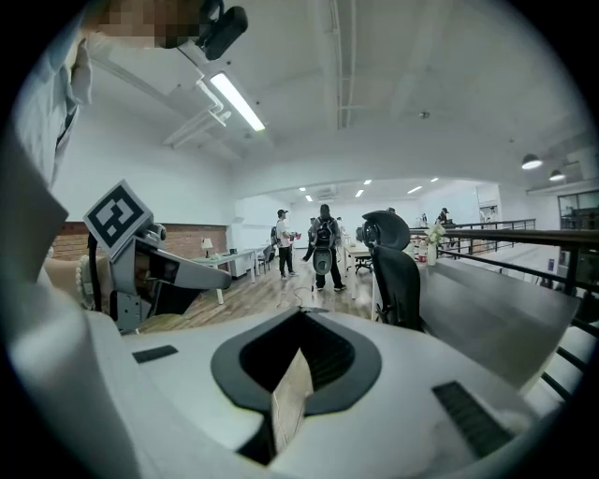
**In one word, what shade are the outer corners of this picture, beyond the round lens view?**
Black

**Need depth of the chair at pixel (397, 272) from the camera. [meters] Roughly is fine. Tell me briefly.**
The chair at pixel (397, 272) has a depth from the camera of 0.4 meters.

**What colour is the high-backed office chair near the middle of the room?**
The office chair is black.

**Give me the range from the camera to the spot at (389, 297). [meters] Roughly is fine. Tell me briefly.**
The distance between the lens and the spot at (389, 297) is 0.7 meters.

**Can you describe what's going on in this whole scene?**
This is a wide fisheye view of a bright, open room with white walls, a wood-look floor and desks. A few people are standing in the background, and someone is close to the camera on the left beside a device carrying a square black-and-white marker. Pale gripper parts fill the bottom of the view, and a dark railing runs along the right side.

